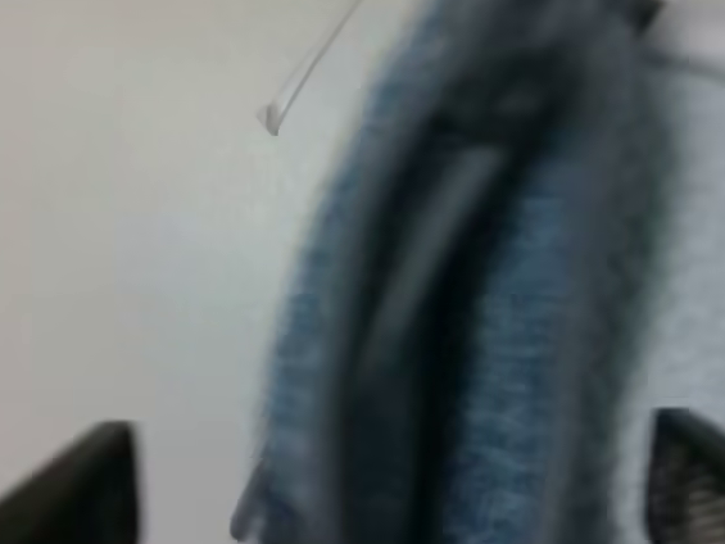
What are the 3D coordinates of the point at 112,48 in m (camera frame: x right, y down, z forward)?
(-0.085, -0.076, 0.268)

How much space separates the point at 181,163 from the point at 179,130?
0.037ft

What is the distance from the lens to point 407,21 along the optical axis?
0.779ft

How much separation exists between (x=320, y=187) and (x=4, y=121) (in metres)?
0.12

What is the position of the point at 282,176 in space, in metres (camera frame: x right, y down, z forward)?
(-0.025, -0.030, 0.244)

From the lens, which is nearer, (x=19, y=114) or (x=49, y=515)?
(x=49, y=515)

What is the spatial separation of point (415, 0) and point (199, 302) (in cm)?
11.4

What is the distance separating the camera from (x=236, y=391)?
0.790 feet

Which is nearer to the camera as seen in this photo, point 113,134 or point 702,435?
point 702,435

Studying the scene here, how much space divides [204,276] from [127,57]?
3.19 inches

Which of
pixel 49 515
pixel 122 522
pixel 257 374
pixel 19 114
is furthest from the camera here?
pixel 19 114

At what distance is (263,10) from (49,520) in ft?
0.65

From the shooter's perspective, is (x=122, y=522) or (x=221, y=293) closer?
(x=122, y=522)

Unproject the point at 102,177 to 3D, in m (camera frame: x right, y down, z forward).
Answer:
(-0.087, -0.032, 0.263)

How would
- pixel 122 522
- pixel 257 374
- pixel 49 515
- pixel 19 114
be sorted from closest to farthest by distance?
pixel 49 515 → pixel 122 522 → pixel 257 374 → pixel 19 114

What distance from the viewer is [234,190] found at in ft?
0.81

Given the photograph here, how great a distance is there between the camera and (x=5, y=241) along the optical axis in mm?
272

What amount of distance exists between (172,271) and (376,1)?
106mm

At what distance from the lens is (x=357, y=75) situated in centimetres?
24.0

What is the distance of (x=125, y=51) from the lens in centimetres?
26.6

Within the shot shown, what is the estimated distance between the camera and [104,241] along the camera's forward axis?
0.26 metres

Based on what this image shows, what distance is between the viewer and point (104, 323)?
257 millimetres

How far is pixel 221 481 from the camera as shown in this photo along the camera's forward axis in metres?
0.24
